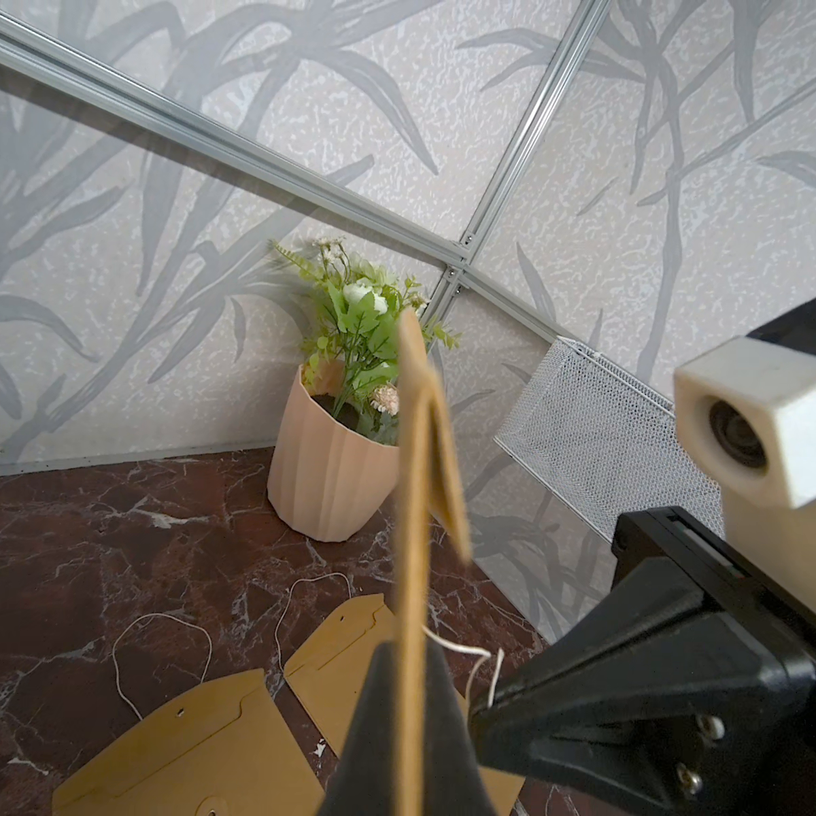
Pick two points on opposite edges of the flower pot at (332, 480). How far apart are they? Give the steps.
True span ≈ 16.3 cm
Opposite edges: (279, 432), (374, 513)
Apparent span = sqrt((374 - 279)^2 + (513 - 432)^2) = 125 px
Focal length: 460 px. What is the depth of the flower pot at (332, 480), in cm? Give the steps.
Distance from the camera = focal length * true span / apparent span = 460 * 16.3 / 125 = 60.0 cm
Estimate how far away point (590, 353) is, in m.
0.70
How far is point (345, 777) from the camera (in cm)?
6.2
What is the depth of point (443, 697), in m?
0.08
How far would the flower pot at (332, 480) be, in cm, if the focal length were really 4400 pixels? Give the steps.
Distance from the camera = focal length * true span / apparent span = 4400 * 16.3 / 125 = 573.8 cm
